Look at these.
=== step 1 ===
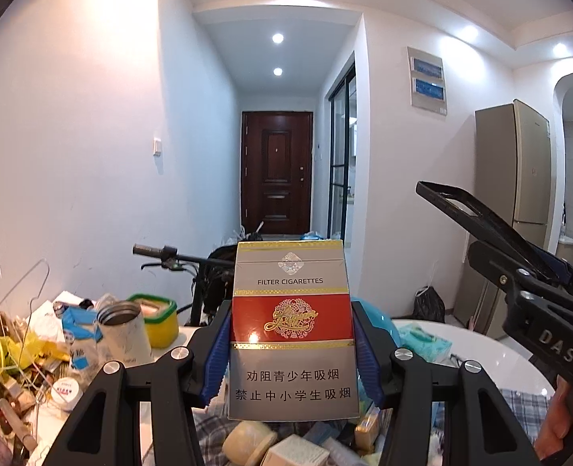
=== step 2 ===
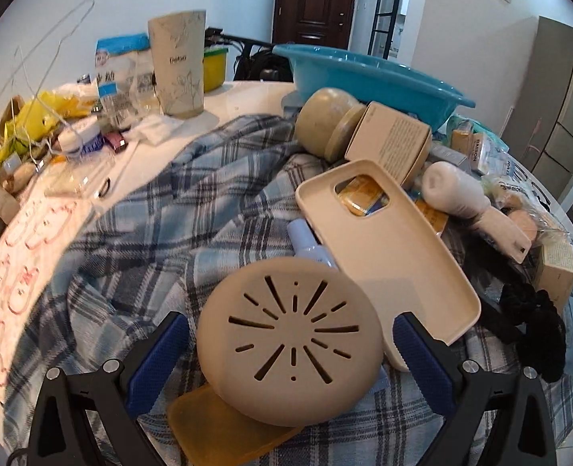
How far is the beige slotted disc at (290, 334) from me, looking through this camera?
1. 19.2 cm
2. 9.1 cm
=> 2. 9.1 cm
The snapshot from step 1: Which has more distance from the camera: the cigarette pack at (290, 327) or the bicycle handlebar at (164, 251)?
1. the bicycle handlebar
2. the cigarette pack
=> 1. the bicycle handlebar
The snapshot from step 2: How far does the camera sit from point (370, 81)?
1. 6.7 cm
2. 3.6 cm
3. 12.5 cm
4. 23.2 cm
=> 4. 23.2 cm
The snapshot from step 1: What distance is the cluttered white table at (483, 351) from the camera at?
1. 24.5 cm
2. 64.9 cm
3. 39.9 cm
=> 3. 39.9 cm
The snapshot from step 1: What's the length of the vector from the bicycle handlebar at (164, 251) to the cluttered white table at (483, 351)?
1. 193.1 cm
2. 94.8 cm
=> 2. 94.8 cm
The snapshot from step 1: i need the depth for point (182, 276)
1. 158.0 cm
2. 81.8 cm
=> 1. 158.0 cm
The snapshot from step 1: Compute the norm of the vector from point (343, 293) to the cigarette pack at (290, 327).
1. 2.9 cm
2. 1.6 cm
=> 1. 2.9 cm
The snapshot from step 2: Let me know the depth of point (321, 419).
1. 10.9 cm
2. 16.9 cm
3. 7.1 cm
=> 3. 7.1 cm
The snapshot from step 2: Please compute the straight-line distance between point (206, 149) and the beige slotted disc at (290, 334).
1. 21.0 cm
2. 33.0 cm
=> 1. 21.0 cm
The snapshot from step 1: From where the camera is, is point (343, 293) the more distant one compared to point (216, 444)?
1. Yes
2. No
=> 2. No
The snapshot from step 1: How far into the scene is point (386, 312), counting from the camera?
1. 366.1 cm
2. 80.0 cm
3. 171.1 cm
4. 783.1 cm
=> 3. 171.1 cm
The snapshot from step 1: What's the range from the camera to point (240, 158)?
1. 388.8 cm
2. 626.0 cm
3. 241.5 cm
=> 1. 388.8 cm
